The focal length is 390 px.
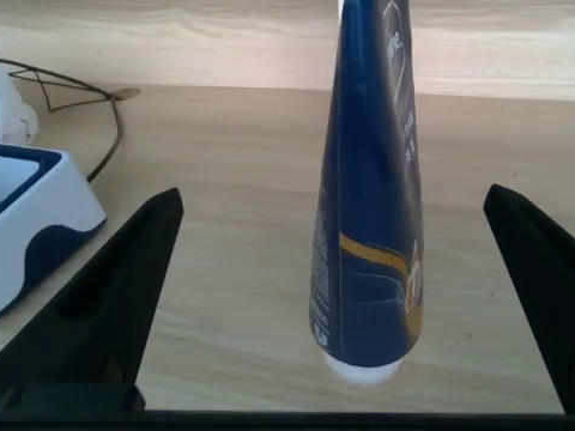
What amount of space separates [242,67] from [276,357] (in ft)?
1.322

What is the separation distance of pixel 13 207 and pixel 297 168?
22.2 cm

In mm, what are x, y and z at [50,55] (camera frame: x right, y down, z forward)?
(-356, -241, 593)

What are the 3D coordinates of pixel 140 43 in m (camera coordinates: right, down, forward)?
(-0.200, -0.234, 0.533)

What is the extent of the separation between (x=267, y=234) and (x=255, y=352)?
101 mm

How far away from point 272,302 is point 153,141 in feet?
0.910

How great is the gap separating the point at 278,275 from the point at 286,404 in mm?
88

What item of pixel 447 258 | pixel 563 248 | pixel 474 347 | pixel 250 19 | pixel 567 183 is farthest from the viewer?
pixel 250 19

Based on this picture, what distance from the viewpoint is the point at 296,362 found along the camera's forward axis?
22.1cm

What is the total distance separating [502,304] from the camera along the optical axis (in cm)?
23.5

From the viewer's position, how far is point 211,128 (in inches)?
17.86

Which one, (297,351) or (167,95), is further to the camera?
(167,95)

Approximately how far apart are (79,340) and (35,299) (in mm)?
249

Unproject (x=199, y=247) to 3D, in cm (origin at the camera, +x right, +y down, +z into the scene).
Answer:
(-6.8, 2.5, 30.1)

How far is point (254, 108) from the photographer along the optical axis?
0.482 m

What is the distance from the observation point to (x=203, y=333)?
0.242 m

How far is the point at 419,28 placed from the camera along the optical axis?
1.312ft

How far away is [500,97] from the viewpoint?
0.423 m

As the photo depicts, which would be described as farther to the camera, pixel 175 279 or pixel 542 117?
pixel 542 117

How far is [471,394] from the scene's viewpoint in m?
0.198

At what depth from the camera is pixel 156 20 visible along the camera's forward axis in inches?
19.83

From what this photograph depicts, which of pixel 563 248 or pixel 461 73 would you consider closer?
pixel 563 248

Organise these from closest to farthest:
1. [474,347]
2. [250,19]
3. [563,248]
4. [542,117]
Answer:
[563,248] < [474,347] < [542,117] < [250,19]
